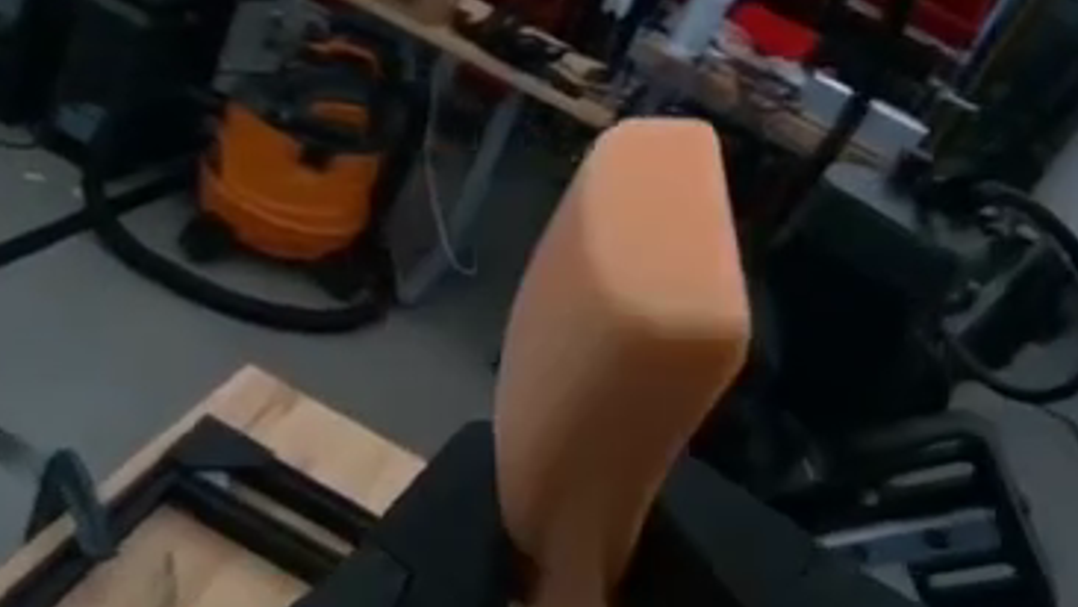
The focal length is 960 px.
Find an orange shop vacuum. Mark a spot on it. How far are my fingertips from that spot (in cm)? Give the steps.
Where the fingertips would meet: pixel (571, 479), depth ≈ 11.0 cm
Orange shop vacuum: pixel (296, 172), depth ≈ 258.2 cm
Ahead = object depth - fingertip depth = 258.2 - 11.0 = 247.2 cm
Right of the fingertips ≈ -51.6 cm
Down from the fingertips ≈ -39.8 cm
Straight-line distance = √(ahead² + right² + down²) = √(247.2² + (-51.6)² + (-39.8)²) = 255.6 cm
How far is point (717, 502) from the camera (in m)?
0.083
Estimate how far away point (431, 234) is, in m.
3.211
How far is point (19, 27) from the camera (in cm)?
272.9
